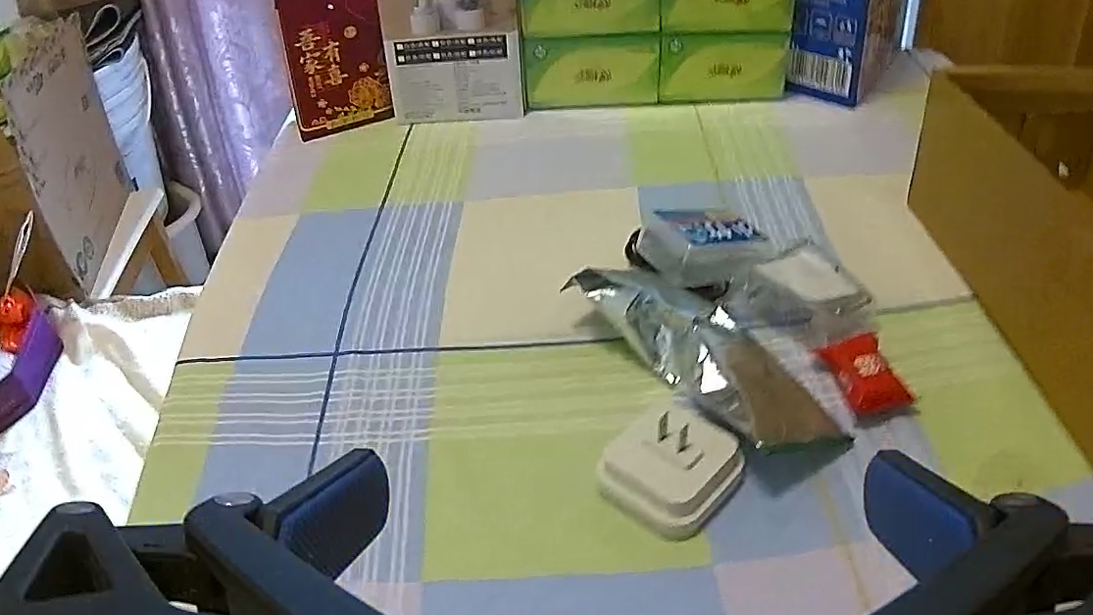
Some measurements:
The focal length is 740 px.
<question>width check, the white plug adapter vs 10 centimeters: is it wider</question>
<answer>no</answer>
